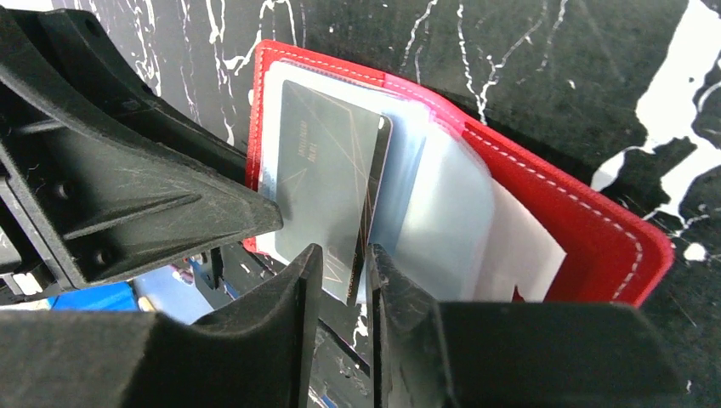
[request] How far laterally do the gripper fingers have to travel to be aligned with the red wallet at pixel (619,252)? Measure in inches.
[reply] right 3
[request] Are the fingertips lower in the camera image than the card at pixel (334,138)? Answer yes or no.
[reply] Yes
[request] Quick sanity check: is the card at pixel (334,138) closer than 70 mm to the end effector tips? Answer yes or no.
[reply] Yes
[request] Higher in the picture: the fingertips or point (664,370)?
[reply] The fingertips
